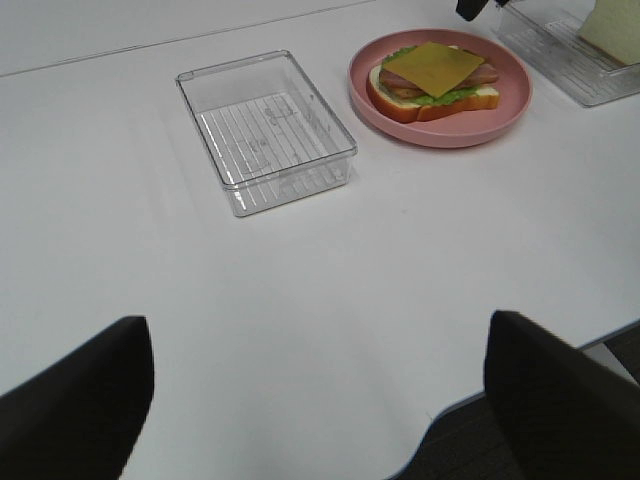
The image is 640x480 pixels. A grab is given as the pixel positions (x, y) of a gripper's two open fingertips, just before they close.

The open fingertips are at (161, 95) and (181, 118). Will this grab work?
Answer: No

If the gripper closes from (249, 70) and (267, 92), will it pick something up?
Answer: Yes

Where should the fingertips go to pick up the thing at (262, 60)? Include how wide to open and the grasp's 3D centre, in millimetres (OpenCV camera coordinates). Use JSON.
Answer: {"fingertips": [[296, 124], [340, 113]], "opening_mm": 52, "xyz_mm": [1, -108, 538]}

